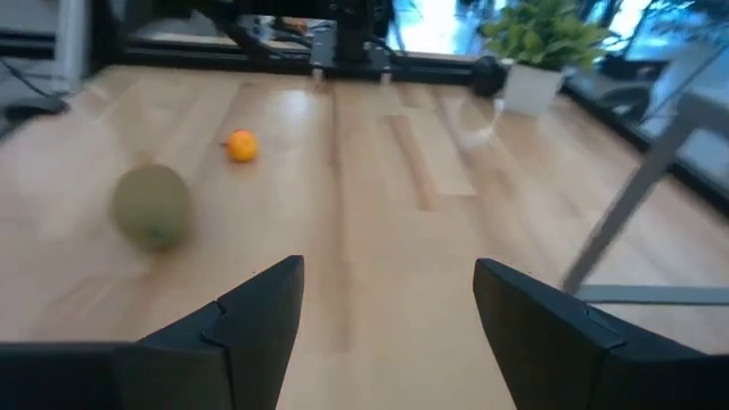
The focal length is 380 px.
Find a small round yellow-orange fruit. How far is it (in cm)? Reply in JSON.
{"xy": [242, 146], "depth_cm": 36.2}
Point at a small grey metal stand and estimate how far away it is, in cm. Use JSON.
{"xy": [702, 114], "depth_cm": 17.3}
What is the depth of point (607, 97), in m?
0.54
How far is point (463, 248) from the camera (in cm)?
30.1
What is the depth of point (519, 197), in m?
0.37
